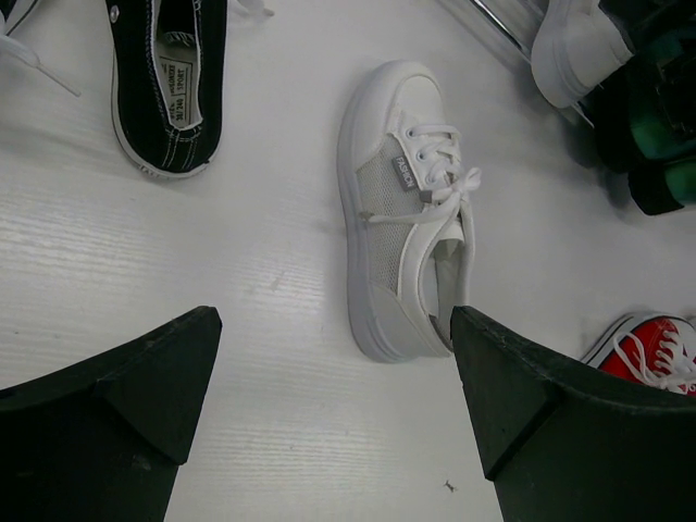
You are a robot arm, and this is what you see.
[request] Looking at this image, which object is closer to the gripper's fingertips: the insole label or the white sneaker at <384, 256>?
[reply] white sneaker
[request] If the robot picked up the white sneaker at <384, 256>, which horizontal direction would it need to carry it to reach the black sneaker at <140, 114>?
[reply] left
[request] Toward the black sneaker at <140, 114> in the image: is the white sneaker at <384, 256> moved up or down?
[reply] up
